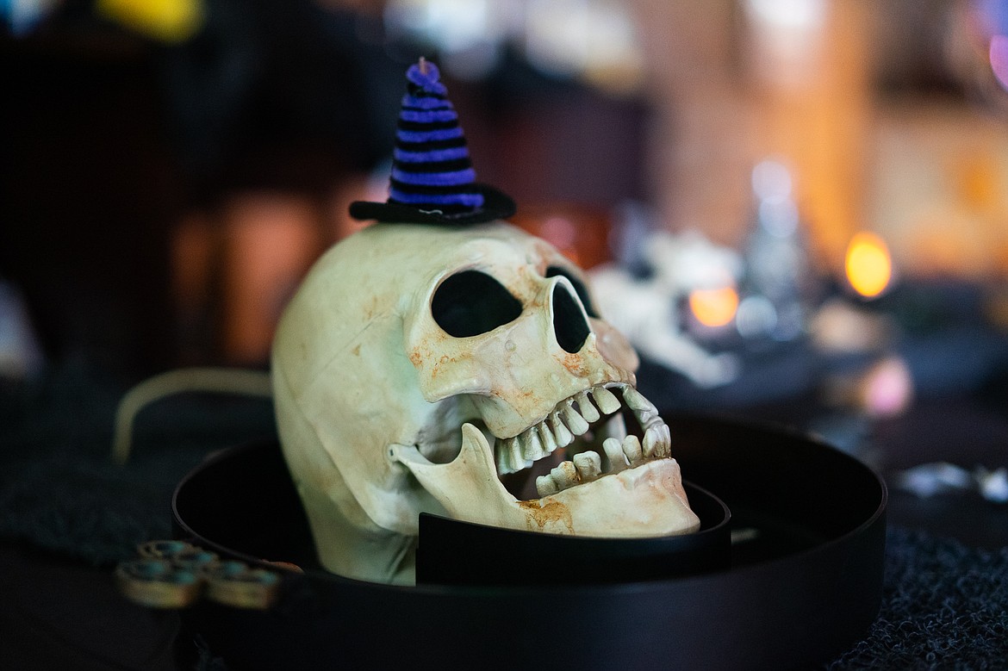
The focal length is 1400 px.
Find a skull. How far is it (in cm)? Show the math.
Pixel: (463, 399)
Edges: (275, 342), (677, 465)
Size in the image = sqrt((677 - 275)**2 + (465 - 342)**2) = 420 px
True size ~ 17.9 cm
Depth = focal length * true size / size in the image = 1400 * 17.9 / 420 = 59.7 cm
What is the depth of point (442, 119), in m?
0.629
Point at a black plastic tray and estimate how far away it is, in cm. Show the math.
Pixel: (562, 622)
Edges: (183, 617), (879, 562)
Size in the image = sqrt((879 - 183)**2 + (617 - 562)**2) = 698 px
True size ~ 25.6 cm
Depth = focal length * true size / size in the image = 1400 * 25.6 / 698 = 51.3 cm
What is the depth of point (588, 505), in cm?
54.4
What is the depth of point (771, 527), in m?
0.666
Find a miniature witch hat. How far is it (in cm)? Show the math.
Pixel: (432, 164)
Edges: (414, 65), (443, 221)
Size in the image = sqrt((443 - 414)**2 + (221 - 65)**2) = 159 px
True size ~ 7.2 cm
Depth = focal length * true size / size in the image = 1400 * 7.2 / 159 = 63.4 cm
